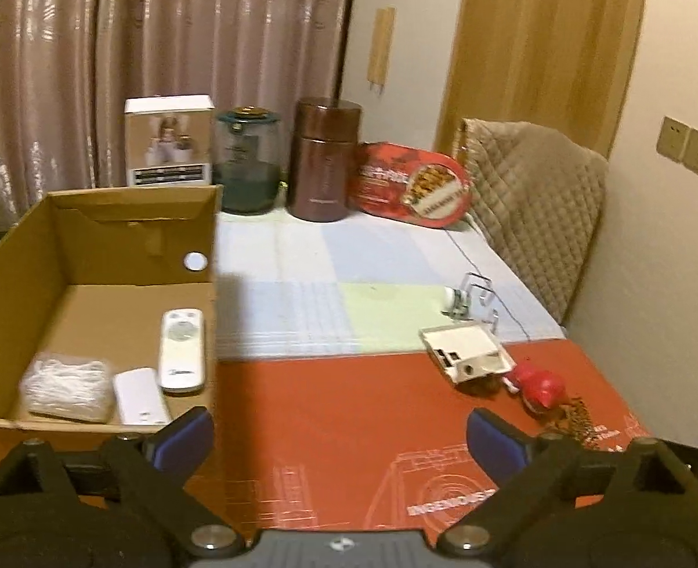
Measured from the camera, the spot at (319, 300) is 52.7 cm away.
The camera sees the spot at (534, 391) at a depth of 39.2 cm.
As for the spot at (545, 362) and the spot at (626, 395), the farther away is the spot at (626, 395).
The spot at (173, 305) is at a depth of 47.6 cm.
Taking depth into account, the spot at (173, 305) and the spot at (423, 57) are 74.3 cm apart.
From where the picture was taken, the spot at (195, 332) is about 41.8 cm away.
